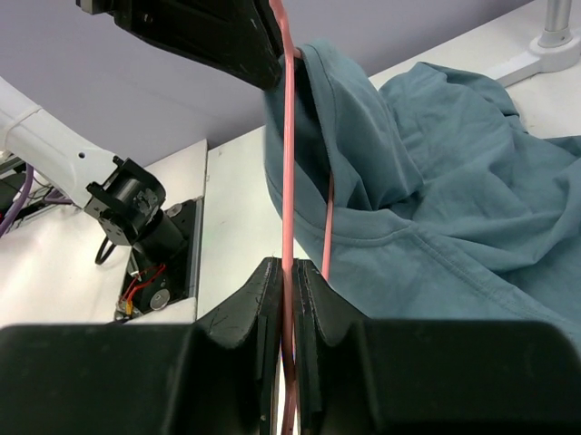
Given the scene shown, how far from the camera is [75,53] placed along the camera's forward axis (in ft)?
1.909

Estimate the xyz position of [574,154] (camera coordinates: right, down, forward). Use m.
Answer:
(0.282, -0.061, 0.348)

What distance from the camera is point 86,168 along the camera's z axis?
406 mm

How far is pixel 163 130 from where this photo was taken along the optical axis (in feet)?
2.288

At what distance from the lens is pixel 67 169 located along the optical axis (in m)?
0.396

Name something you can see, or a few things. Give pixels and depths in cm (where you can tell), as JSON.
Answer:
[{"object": "hanger", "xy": [287, 136]}, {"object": "t-shirt", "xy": [436, 190], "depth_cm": 36.1}]

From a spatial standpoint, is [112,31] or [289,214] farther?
[112,31]

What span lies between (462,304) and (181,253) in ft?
1.194

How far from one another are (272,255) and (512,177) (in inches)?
10.73

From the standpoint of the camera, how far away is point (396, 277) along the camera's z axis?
28.6 cm

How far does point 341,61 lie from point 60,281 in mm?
585

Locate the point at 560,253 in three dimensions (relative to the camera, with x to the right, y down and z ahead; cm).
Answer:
(22.2, 3.0, 28.7)

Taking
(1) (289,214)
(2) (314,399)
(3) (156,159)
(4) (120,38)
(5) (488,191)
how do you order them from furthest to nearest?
(3) (156,159)
(4) (120,38)
(5) (488,191)
(1) (289,214)
(2) (314,399)

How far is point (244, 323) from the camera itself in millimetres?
78

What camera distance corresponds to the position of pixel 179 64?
24.29 inches

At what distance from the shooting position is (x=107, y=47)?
22.95 inches

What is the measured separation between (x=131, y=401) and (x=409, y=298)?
0.977ft

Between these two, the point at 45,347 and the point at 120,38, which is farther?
the point at 120,38
